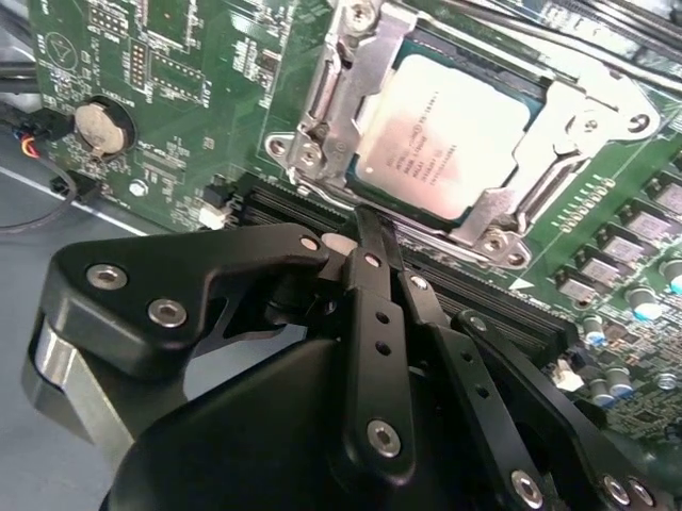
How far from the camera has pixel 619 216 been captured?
0.438ft

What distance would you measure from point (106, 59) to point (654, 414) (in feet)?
0.869

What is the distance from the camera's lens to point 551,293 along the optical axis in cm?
15.9

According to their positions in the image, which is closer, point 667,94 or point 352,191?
point 667,94

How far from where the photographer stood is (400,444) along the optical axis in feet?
0.208

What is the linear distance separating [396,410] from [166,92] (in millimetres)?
136

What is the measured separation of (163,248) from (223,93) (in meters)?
0.082

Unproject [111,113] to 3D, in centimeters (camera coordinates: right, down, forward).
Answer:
(-8.4, -5.2, 15.4)

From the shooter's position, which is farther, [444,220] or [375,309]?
[444,220]

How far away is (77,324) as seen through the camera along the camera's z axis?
6.6cm

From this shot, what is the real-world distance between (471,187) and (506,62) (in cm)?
3.7

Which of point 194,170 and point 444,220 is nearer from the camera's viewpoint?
point 444,220

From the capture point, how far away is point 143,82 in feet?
0.490

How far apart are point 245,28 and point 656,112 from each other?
0.396 ft

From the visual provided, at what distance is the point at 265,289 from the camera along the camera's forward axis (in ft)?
0.343

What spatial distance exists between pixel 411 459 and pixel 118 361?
0.048 meters

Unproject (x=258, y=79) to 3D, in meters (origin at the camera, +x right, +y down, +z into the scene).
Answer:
(-0.027, -0.057, 0.138)

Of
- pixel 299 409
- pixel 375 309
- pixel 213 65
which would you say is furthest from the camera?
pixel 213 65

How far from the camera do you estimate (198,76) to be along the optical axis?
14.3cm

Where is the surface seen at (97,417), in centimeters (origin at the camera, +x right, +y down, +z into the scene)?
(-3.8, 2.6, 6.5)

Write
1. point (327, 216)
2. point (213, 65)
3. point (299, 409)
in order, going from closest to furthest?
point (299, 409)
point (213, 65)
point (327, 216)

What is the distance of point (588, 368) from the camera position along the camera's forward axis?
152 millimetres

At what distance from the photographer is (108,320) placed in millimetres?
64
